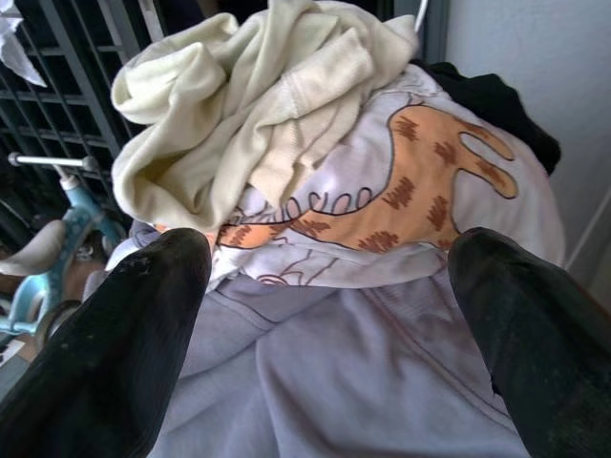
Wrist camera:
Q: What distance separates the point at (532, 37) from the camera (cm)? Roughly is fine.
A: Close to 62 cm.
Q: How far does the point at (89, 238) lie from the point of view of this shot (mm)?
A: Close to 1226 mm.
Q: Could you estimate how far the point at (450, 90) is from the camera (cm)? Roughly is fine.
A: Roughly 25 cm.
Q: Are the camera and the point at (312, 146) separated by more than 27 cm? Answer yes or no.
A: no
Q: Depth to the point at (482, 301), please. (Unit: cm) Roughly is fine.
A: That's 9 cm.
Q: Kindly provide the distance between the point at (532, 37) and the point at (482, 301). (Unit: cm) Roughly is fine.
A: My estimate is 71 cm.
